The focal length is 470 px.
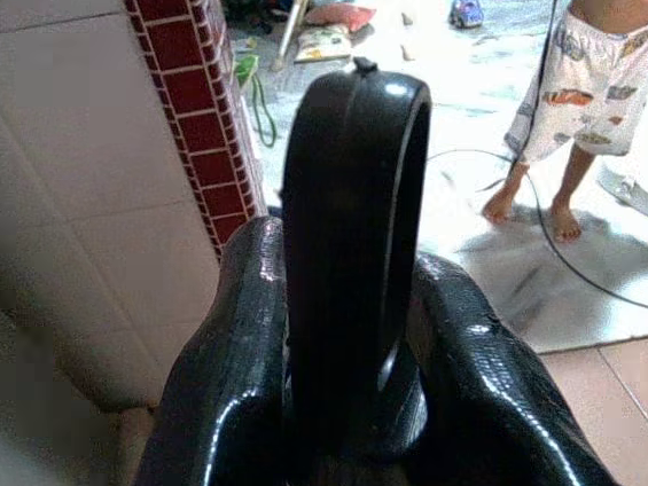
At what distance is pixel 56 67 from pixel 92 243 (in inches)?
10.18

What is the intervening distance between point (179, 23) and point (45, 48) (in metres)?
0.140

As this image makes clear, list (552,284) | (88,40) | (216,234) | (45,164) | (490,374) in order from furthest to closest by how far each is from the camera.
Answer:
1. (552,284)
2. (216,234)
3. (45,164)
4. (88,40)
5. (490,374)

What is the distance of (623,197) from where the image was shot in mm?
1237

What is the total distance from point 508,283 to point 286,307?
1120 mm

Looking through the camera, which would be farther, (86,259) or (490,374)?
(86,259)

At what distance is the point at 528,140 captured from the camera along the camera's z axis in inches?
41.89

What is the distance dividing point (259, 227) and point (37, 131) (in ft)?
1.797

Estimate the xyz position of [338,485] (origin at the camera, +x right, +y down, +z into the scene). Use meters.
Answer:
(0.002, 0.034, 0.066)

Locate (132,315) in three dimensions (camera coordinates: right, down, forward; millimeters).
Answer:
(-318, 121, 764)

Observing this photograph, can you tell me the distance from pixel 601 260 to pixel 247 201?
2.997ft

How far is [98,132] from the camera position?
0.526 m

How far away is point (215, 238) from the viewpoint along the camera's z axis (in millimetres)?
652

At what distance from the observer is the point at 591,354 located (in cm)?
95.1

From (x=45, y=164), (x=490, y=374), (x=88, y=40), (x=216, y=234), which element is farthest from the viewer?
(x=216, y=234)

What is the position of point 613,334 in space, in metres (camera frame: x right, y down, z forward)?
(0.598, 0.189, 0.976)

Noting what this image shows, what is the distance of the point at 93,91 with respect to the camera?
49.0 centimetres

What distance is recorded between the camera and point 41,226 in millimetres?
616

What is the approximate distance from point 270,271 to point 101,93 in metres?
0.509

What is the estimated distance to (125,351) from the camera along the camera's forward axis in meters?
0.829

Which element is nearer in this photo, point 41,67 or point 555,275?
point 41,67

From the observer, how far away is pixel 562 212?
3.906ft

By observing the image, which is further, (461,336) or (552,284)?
(552,284)
